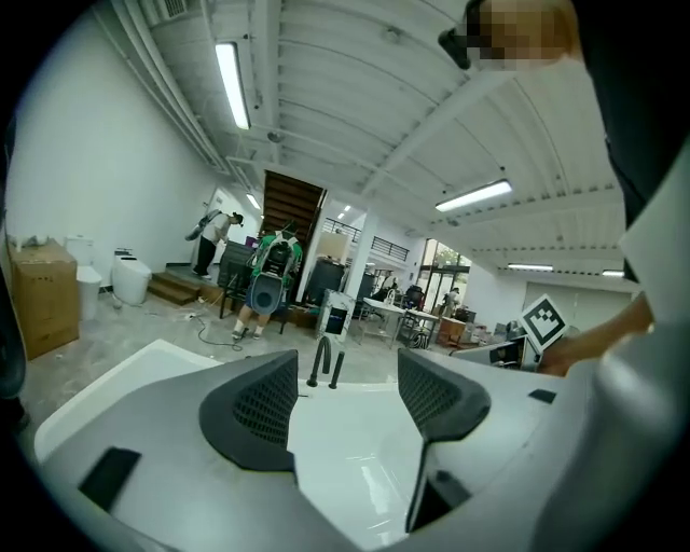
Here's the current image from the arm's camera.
Range to point x=262, y=151? [cm]
Answer:
The depth is 242 cm.
Is point x=280, y=340 nearer the camera than point x=326, y=308 is?
Answer:
yes
What distance is point x=334, y=277 from the camera at? [cm]
Answer:
Looks like 325 cm.
